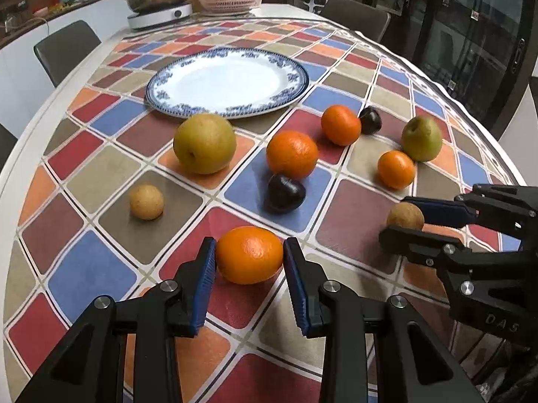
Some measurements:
the yellow pear near 204,143_width - 49 millimetres.
the steel pot or the green pear near 422,138 farther away - The steel pot.
farther item, the pink basket vs the blue-rimmed white plate - The pink basket.
closest to lens, the yellow pear near 204,143 or the orange - The orange.
